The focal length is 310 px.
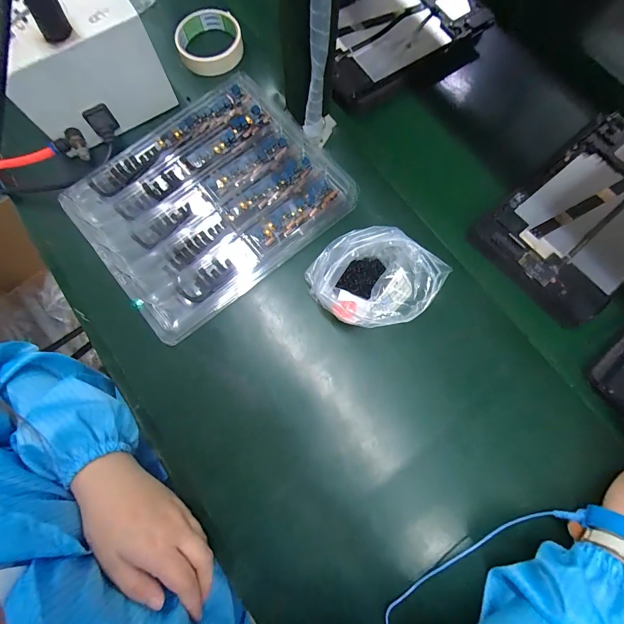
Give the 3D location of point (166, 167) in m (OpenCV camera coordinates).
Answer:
(-0.174, -0.171, 0.375)

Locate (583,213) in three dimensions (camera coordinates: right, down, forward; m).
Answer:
(0.308, -0.111, 0.373)

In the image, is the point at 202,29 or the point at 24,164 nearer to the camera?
the point at 24,164

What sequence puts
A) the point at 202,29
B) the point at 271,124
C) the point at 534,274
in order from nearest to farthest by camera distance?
1. the point at 534,274
2. the point at 271,124
3. the point at 202,29

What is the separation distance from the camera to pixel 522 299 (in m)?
0.35

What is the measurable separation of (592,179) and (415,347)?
29.2 centimetres

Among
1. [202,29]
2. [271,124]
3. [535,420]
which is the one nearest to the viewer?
[535,420]

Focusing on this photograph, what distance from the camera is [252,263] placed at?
359 millimetres

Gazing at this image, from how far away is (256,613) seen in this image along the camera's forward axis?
283 millimetres

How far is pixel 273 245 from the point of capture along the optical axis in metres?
0.36

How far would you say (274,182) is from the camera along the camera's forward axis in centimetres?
37.9

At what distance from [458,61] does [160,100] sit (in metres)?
0.40

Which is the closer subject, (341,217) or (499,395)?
(499,395)

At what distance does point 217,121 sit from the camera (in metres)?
0.39

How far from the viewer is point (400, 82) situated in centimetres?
41.8

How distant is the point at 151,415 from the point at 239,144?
0.33 m

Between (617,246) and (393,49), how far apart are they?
0.38 meters

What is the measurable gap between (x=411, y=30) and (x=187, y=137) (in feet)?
1.11

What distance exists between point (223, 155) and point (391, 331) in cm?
28.6

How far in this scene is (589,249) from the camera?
1.178 ft

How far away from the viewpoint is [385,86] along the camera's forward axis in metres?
0.42

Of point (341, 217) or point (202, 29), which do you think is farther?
point (202, 29)

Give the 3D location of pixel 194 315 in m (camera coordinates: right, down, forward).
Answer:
(-0.130, 0.004, 0.344)
